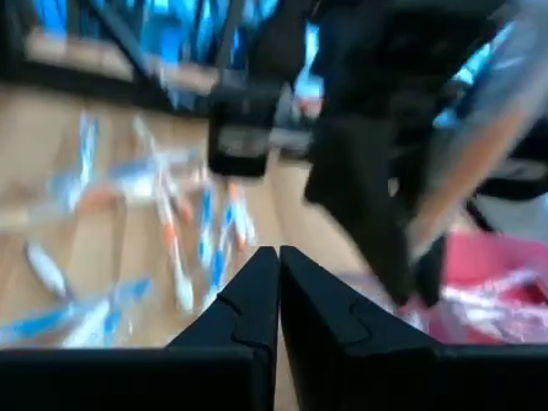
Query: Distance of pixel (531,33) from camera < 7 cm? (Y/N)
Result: N
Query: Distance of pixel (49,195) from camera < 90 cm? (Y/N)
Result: Y
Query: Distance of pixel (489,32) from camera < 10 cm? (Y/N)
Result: N
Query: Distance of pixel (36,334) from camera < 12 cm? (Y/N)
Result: N
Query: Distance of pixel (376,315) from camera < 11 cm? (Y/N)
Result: Y
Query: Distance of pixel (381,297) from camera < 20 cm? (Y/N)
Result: N
